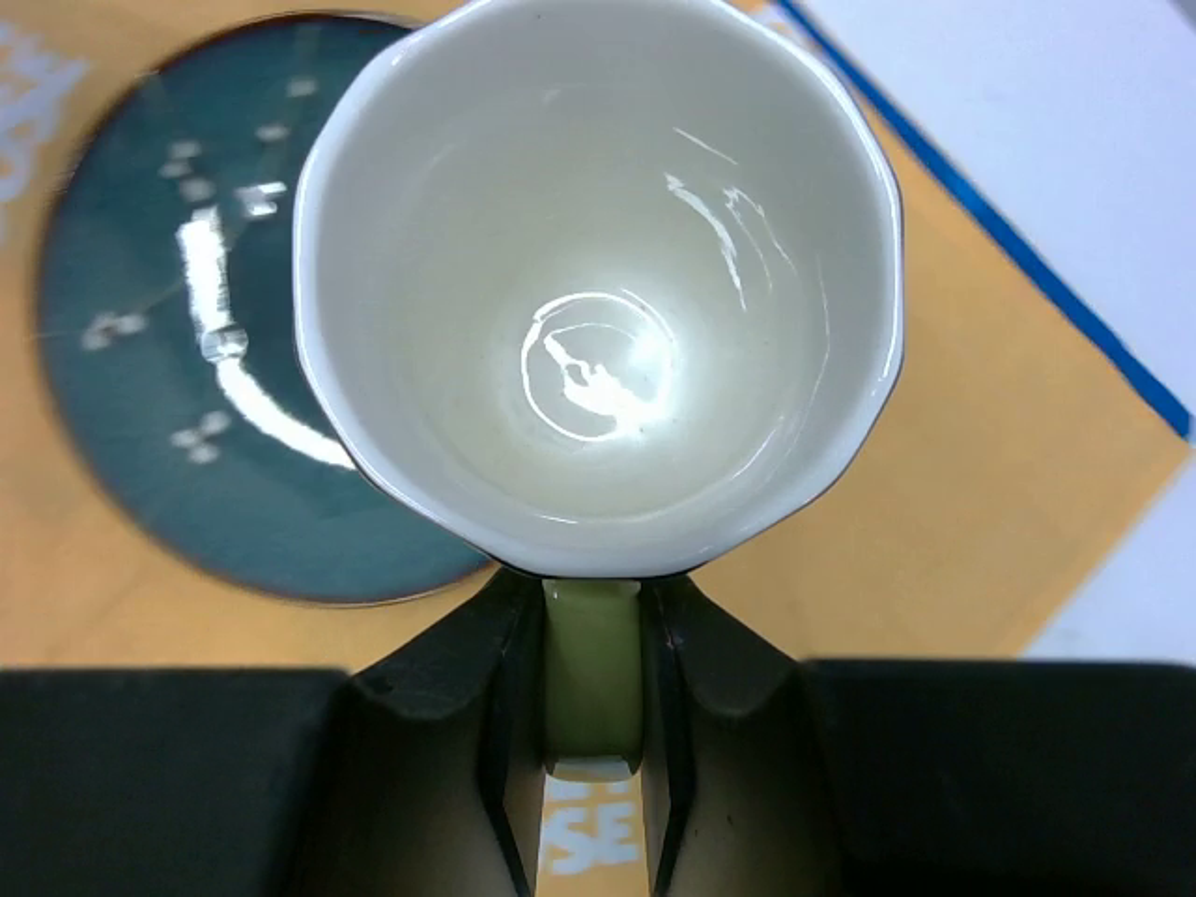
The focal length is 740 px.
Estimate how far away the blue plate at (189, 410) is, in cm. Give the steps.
Actual size ≈ 19.5 cm
Opposite edges: (200, 47), (284, 594)
Apparent size = √((284 − 200)² + (594 − 47)²) = 553 px
Distance from the camera = focal length × actual size / apparent size = 740 × 19.5 / 553 = 26.1 cm
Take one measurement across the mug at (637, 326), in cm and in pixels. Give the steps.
Actual size ≈ 7.8 cm
Opposite edges: (385, 488), (887, 167)
Apparent size = √((887 − 385)² + (488 − 167)²) = 596 px
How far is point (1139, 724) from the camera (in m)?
0.032
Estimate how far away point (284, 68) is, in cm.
26.4
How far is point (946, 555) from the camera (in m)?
0.311
